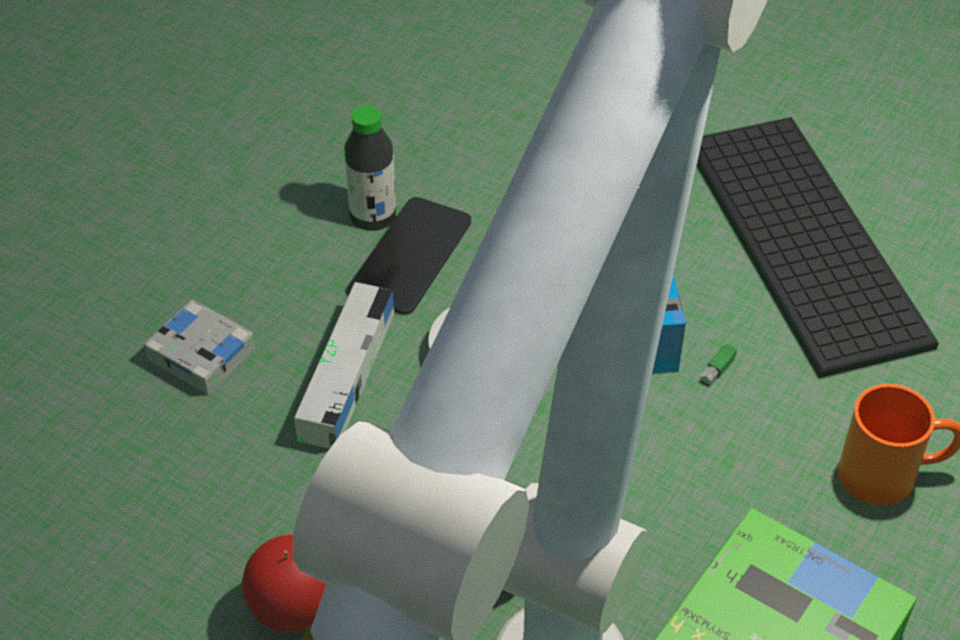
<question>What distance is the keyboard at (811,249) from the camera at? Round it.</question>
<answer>About 1.7 m.</answer>
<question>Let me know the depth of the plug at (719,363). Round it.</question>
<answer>About 1.6 m.</answer>
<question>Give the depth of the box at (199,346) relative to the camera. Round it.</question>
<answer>About 1.6 m.</answer>
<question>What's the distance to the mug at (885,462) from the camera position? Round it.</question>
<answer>About 1.5 m.</answer>
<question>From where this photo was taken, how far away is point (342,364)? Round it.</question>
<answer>About 1.6 m.</answer>
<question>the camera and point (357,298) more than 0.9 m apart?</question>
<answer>Yes.</answer>
